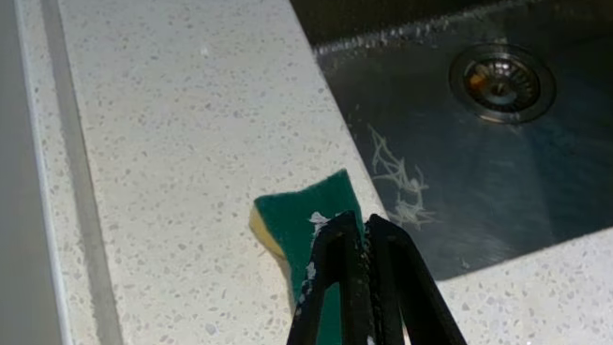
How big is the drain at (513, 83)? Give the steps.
True size ≈ 11.0 cm
Opposite edges: (451, 83), (554, 83)
Apparent size = 554 - 451 = 103 px
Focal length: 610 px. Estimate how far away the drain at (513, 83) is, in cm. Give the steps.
Depth = focal length × true size / apparent size = 610 × 11.0 / 103 = 65.1 cm
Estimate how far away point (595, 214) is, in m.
0.575
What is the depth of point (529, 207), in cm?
57.9
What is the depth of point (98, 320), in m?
0.269
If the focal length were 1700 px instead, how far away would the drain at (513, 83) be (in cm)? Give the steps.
Depth = focal length × true size / apparent size = 1700 × 11.0 / 103 = 181.6 cm
